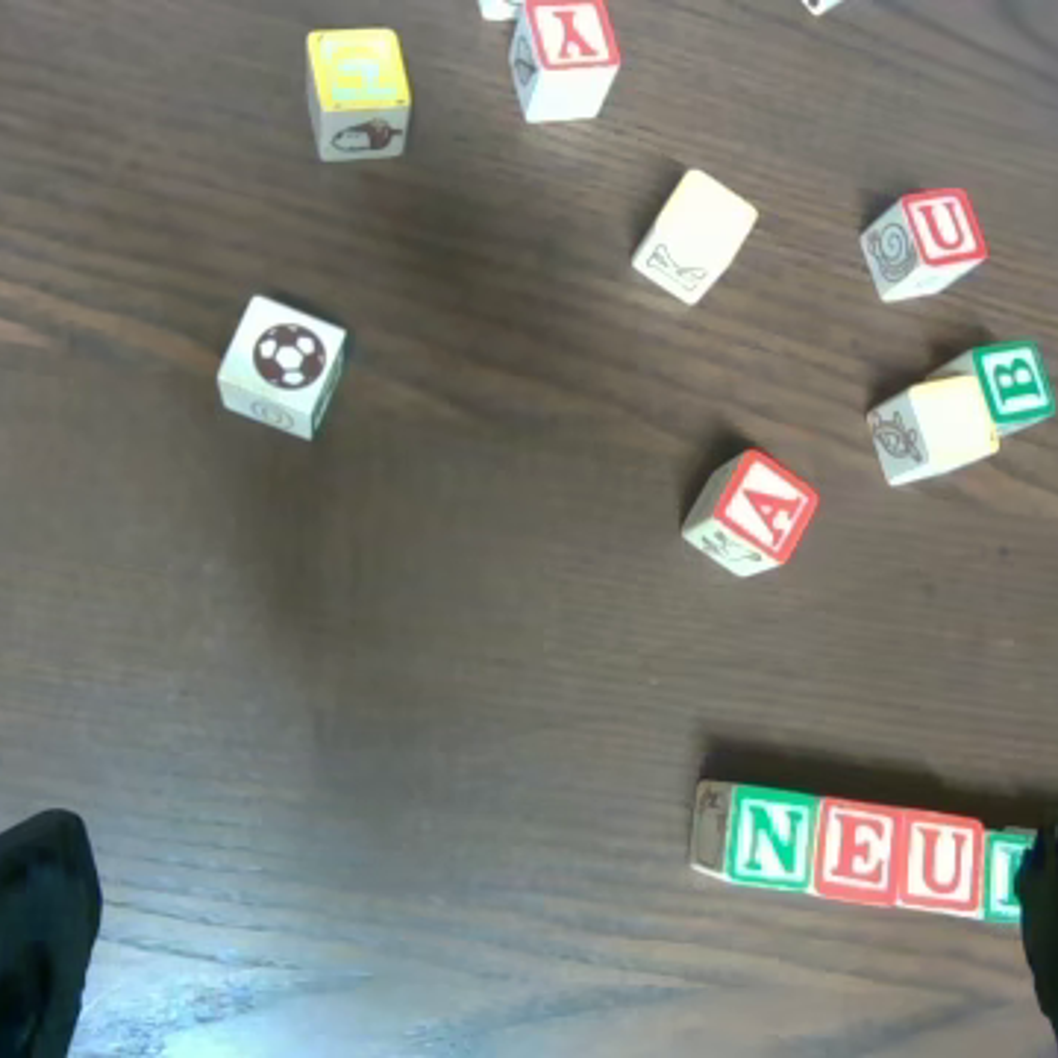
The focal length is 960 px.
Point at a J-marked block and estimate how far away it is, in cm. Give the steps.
Location: (683, 254)
Edge pixels: (663, 285), (727, 190)
Size in the image = sqrt((727 - 663)^2 + (285 - 190)^2) = 115 px
Physical size: about 4.0 cm
Distance from the camera = focal length * physical size / size in the image = 960 * 4.0 / 115 = 33.4 cm
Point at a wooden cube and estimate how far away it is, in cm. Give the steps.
Location: (357, 69)
Edge pixels: (309, 97), (409, 92)
Size in the image = sqrt((409 - 309)^2 + (97 - 92)^2) = 100 px
Physical size: about 3.3 cm
Distance from the camera = focal length * physical size / size in the image = 960 * 3.3 / 100 = 31.7 cm
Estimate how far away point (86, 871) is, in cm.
9.8
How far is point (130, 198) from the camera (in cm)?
32.1
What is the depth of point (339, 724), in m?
0.302
